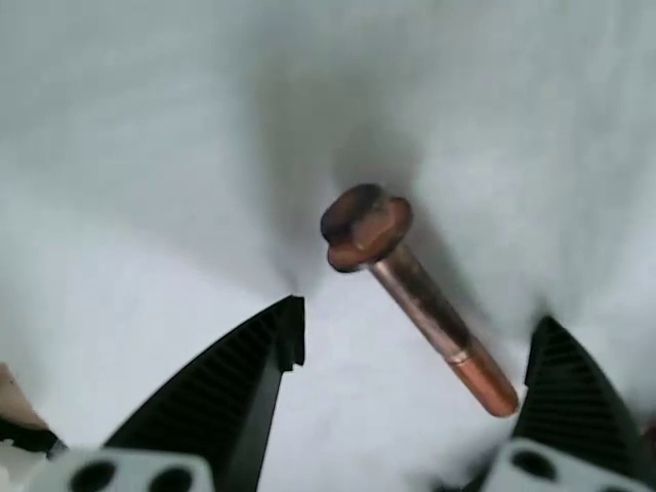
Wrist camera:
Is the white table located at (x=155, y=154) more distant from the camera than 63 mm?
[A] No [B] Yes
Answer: [B] Yes
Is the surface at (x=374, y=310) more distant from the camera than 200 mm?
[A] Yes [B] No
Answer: [B] No
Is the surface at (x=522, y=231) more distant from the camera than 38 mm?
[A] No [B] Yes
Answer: [B] Yes
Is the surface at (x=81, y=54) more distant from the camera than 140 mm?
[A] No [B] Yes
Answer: [A] No
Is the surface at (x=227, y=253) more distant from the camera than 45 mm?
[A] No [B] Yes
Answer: [B] Yes
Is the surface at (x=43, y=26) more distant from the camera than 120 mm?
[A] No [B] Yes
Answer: [A] No
